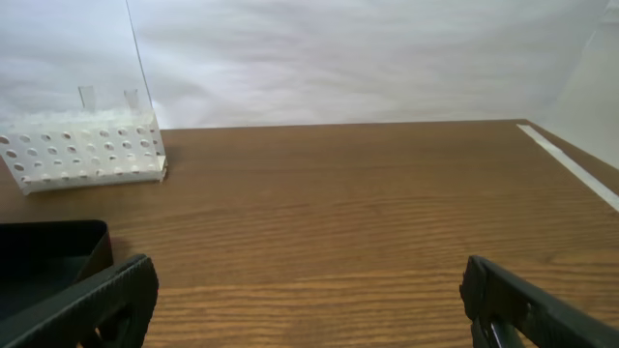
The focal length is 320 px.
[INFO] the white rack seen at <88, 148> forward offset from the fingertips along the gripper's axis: 11.0 inches
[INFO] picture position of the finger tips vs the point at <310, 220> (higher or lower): lower
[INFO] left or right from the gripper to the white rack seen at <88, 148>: left
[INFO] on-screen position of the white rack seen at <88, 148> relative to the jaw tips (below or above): above
